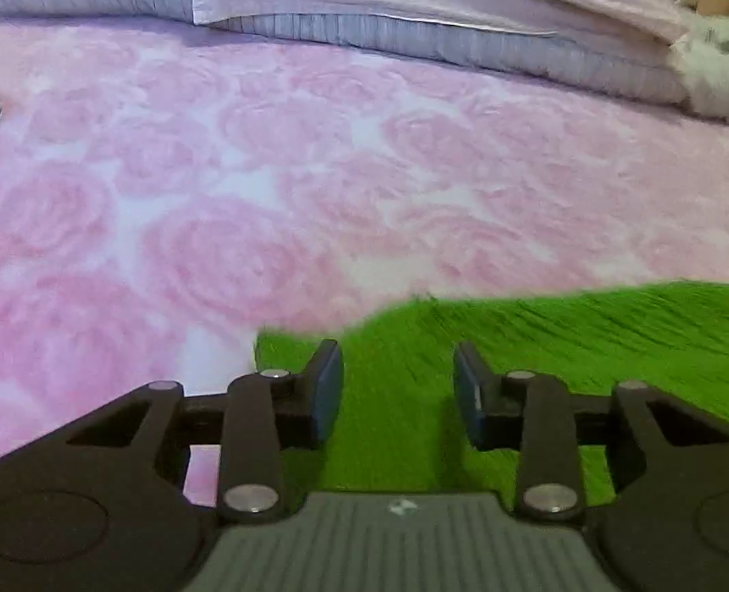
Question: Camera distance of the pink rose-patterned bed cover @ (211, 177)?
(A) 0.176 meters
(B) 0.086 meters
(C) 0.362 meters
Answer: (C)

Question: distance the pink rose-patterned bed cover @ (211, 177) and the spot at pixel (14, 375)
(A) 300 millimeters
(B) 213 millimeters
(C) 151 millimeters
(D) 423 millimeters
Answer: (B)

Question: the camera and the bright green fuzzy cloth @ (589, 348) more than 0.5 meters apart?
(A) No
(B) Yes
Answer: (A)

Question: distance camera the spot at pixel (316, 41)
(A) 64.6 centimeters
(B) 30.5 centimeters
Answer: (A)

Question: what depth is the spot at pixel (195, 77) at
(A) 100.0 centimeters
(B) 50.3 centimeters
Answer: (B)

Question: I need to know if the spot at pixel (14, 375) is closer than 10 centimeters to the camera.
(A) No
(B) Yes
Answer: (A)

